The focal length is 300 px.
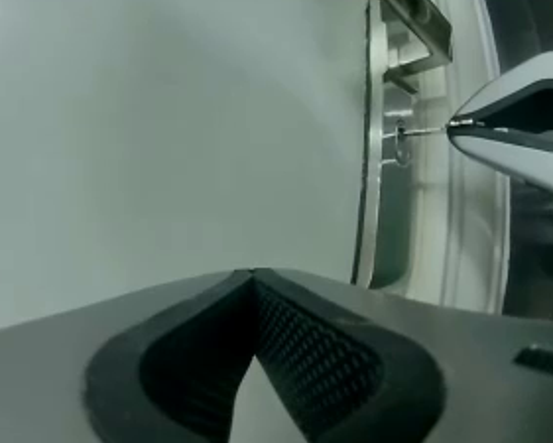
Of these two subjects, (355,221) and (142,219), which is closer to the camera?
(142,219)

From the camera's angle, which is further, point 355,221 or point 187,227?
point 355,221

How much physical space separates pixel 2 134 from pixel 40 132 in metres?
0.016

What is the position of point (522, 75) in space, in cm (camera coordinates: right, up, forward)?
(17.1, 8.5, 15.5)

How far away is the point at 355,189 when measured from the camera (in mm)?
220

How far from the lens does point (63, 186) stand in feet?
0.356

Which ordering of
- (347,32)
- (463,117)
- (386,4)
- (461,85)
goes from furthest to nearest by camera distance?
(461,85)
(347,32)
(463,117)
(386,4)

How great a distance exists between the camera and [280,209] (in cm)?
17.9

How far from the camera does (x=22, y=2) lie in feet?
0.259

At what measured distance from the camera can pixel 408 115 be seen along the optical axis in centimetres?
24.2

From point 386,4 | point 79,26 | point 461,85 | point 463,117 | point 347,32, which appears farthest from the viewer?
point 461,85

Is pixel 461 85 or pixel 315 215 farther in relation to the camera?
pixel 461 85

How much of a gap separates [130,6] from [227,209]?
117 mm

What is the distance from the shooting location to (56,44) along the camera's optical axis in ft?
0.306

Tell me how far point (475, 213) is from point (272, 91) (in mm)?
243

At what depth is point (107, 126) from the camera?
0.115m

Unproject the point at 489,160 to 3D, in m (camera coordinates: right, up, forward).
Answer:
(0.144, 0.032, 0.177)

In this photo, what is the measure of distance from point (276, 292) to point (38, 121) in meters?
0.116

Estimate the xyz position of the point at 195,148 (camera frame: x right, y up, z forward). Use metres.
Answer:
(-0.041, 0.035, 0.142)

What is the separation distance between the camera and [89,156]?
0.370 feet

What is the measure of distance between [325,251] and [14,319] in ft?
0.576

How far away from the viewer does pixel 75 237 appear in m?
0.115

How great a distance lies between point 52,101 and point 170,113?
55 millimetres
